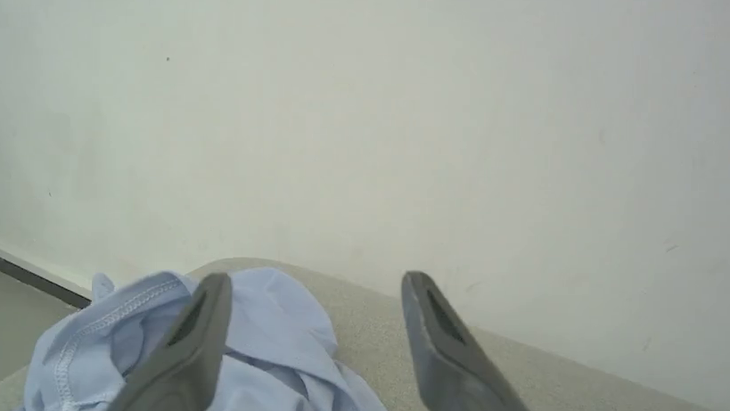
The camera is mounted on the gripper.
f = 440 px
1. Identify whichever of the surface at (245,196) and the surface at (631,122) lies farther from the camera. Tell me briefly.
Looks like the surface at (245,196).
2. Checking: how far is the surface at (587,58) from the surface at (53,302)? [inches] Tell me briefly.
46.5 inches
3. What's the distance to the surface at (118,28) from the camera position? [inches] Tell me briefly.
Estimated at 28.1 inches.
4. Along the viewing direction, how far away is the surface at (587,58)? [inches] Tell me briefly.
Roughly 20.5 inches from the viewpoint.
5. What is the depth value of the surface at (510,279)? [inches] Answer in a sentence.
That's 24.5 inches.
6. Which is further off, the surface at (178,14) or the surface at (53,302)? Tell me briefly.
the surface at (53,302)
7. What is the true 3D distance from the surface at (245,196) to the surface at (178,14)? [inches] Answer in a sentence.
It's about 11.9 inches.
